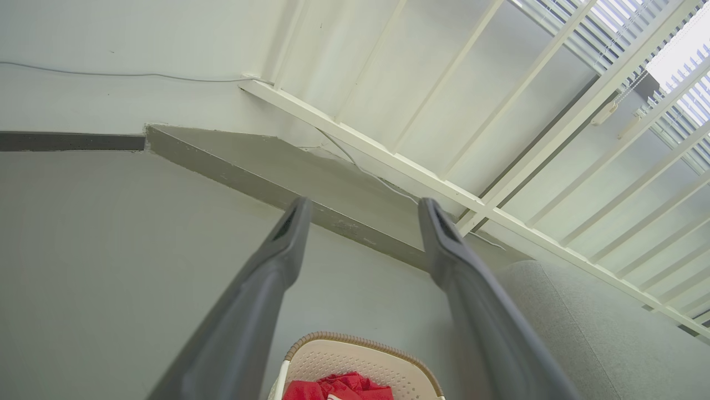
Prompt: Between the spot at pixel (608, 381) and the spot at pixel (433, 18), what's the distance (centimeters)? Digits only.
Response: 93.1

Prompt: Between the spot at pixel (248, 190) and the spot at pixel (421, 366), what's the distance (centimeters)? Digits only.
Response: 58.1

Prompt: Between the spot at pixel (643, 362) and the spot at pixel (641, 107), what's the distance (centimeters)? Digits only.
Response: 78.4

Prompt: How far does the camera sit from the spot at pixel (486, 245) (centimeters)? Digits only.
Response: 109.5

